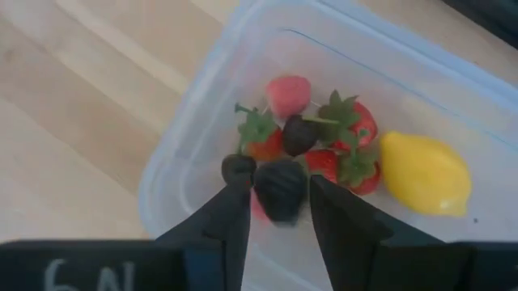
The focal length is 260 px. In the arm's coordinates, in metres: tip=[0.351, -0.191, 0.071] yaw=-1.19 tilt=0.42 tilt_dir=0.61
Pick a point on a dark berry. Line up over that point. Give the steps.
Dark berry: pixel (282, 190)
Where the gripper would land: (283, 188)
Gap right in the image ≈ 0.000 m
Gap up in the image ≈ -0.001 m
Image right, in the arm's axes = (cos(yaw), sin(yaw)) = (cos(-1.19), sin(-1.19)) = (0.372, -0.928)
Image up, in the arm's axes = (-sin(yaw), cos(yaw)) = (0.928, 0.372)
Move = gap right · image right + gap up · image up = 0.000 · (0.372, -0.928) + (-0.001) · (0.928, 0.372) = (-0.001, 0.000) m
New position = tip + move = (0.351, -0.191) + (-0.001, 0.000) = (0.350, -0.191) m
Length of the move = √((-0.001)² + 0.000²) = 0.001 m
Lined up already (within 0.02 m)? 0.001 < 0.02, so yes
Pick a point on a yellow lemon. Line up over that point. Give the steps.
Yellow lemon: pixel (425, 175)
Where the gripper would land: (283, 188)
Gap right in the image ≈ 0.077 m
Gap up in the image ≈ 0.004 m
Image right, in the arm's axes = (cos(yaw), sin(yaw)) = (cos(-1.19), sin(-1.19)) = (0.372, -0.928)
Image up, in the arm's axes = (-sin(yaw), cos(yaw)) = (0.928, 0.372)
Move = gap right · image right + gap up · image up = 0.077 · (0.372, -0.928) + 0.004 · (0.928, 0.372) = (0.032, -0.070) m
New position = tip + move = (0.351, -0.191) + (0.032, -0.070) = (0.383, -0.261) m
Length of the move = √(0.032² + (-0.070)²) = 0.077 m
Lined up already (within 0.02 m)? 0.077 ≥ 0.02, so no
